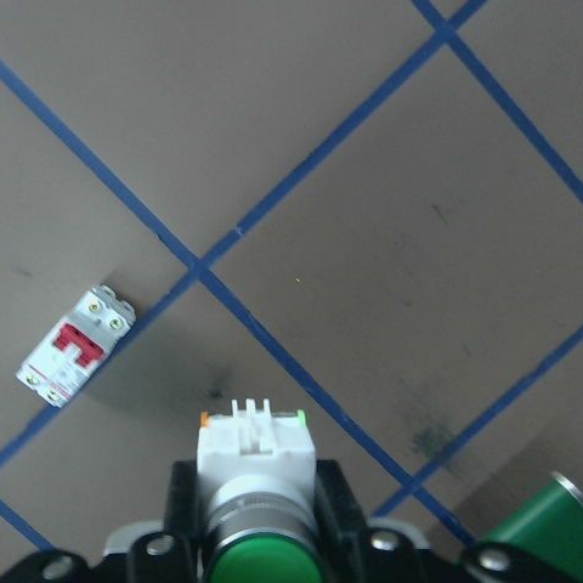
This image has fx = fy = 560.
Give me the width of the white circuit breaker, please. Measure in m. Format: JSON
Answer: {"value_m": 0.039}
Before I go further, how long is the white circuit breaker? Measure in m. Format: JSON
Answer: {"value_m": 0.085}
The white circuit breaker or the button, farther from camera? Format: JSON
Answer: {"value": "white circuit breaker"}
